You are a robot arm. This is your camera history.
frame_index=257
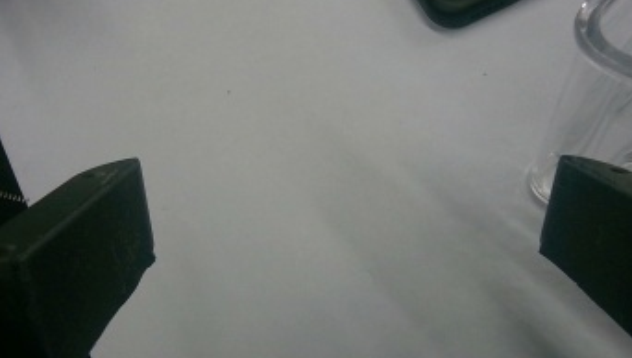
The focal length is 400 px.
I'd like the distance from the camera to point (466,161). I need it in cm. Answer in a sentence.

It's about 14.3 centimeters away.

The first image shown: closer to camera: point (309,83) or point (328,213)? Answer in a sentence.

I'd say point (328,213).

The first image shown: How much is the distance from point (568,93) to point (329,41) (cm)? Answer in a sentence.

That's roughly 9.9 centimeters.

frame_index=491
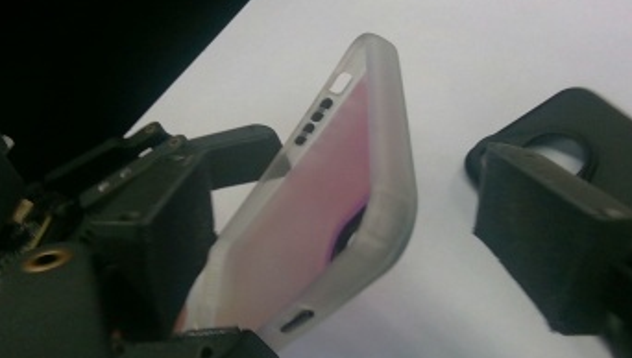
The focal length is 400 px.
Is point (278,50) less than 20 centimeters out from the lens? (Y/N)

N

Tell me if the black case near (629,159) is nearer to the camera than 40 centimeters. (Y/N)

Y

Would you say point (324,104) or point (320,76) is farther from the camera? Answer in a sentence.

It would be point (320,76).

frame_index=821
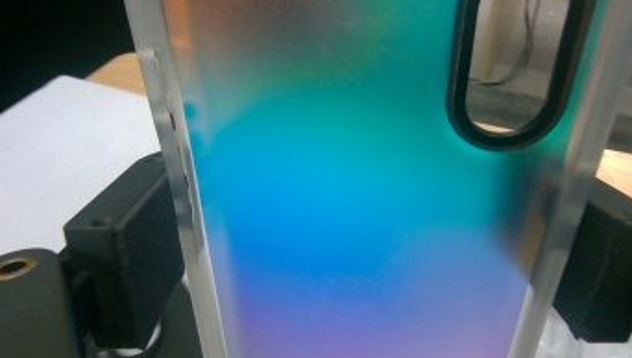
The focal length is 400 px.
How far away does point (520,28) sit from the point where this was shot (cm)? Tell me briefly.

Maybe 138.4 centimeters.

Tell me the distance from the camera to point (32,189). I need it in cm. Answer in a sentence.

I'd estimate 40.7 centimeters.

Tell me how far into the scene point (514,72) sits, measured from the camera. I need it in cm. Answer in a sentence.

I'd estimate 136.1 centimeters.

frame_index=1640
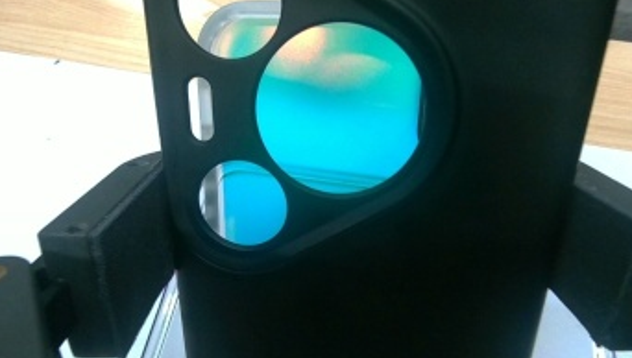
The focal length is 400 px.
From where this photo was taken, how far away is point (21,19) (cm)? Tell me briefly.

28.9 centimeters from the camera.

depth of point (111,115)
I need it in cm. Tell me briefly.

21.5 centimeters, roughly.

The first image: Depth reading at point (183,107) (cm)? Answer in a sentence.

The camera is 19.6 centimeters from point (183,107).

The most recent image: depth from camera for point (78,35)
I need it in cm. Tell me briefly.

Around 27.8 centimeters.

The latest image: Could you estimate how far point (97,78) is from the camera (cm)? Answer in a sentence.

I'd estimate 22.8 centimeters.

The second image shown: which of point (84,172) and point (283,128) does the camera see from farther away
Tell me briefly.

Probably point (283,128).

